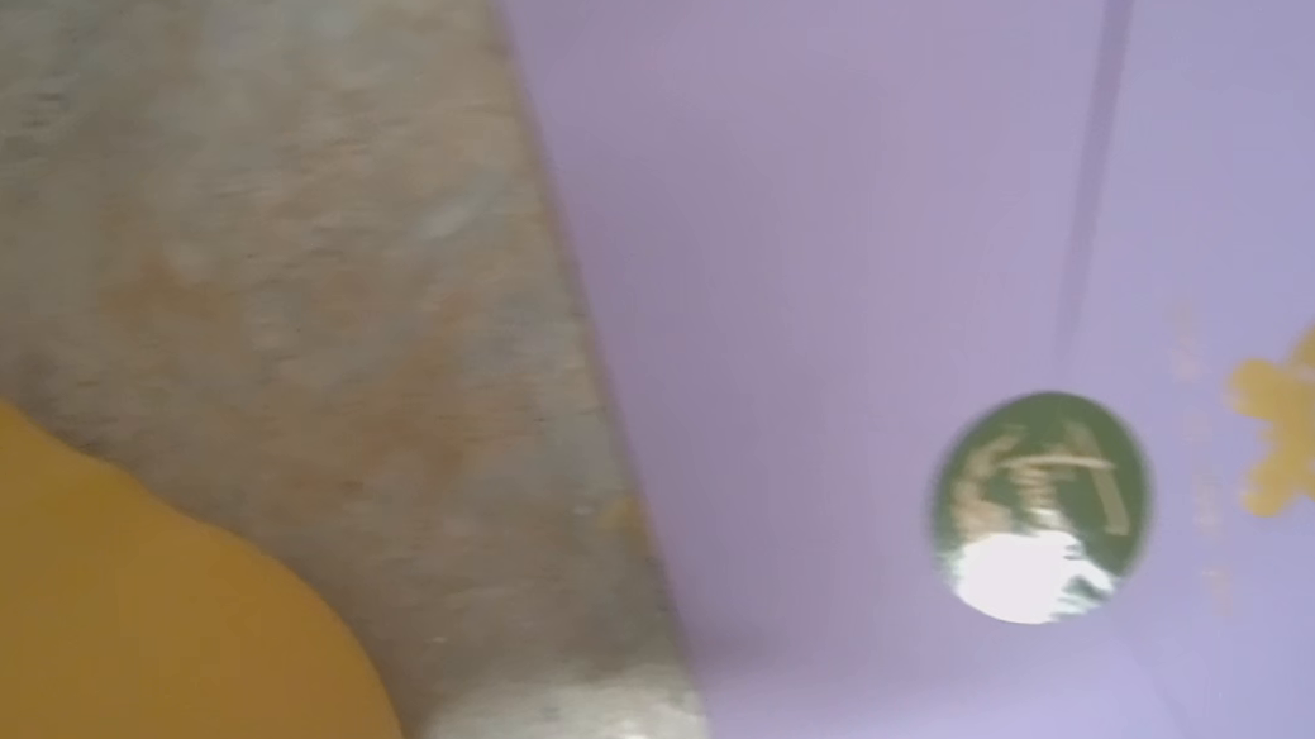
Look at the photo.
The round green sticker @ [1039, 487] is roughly 1.2 inches across.
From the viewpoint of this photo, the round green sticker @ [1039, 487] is 4.5 inches away.
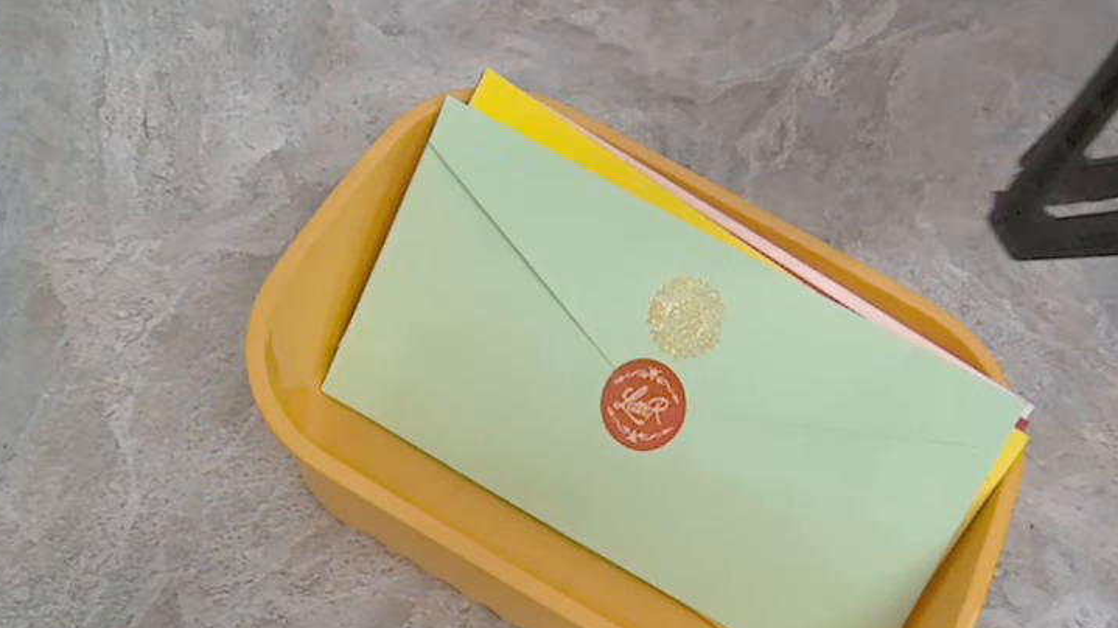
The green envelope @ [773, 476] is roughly 4.2 inches across.
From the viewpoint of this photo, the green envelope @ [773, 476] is 13.7 inches away.
